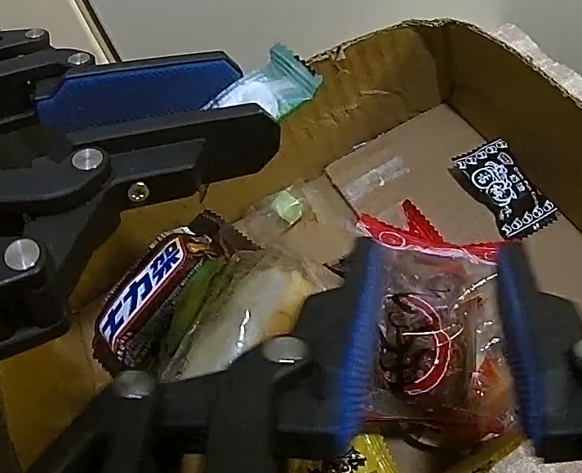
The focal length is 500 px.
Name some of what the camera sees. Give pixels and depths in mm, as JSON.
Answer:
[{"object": "black candy wrapper", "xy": [505, 188], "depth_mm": 210}]

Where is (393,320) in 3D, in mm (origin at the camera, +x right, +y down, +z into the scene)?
(30, 26, 148)

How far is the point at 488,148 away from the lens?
224mm

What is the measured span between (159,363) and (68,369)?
71 mm

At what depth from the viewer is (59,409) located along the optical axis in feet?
0.667

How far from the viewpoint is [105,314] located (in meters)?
0.199

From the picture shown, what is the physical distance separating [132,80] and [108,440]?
93mm

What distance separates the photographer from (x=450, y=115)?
0.252 metres

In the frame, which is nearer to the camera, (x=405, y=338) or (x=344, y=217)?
(x=405, y=338)

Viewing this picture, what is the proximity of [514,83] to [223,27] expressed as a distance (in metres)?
0.146

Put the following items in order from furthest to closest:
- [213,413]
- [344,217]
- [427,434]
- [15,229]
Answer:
1. [344,217]
2. [427,434]
3. [15,229]
4. [213,413]

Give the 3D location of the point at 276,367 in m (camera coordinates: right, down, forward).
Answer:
(-0.003, 0.021, 0.081)

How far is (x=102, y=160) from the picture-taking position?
3.95 inches

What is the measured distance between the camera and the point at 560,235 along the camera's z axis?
202 millimetres

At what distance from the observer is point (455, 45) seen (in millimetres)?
219

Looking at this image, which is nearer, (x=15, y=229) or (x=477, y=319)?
(x=15, y=229)

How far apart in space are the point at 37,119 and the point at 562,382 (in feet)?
0.451

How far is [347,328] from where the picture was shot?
0.091m
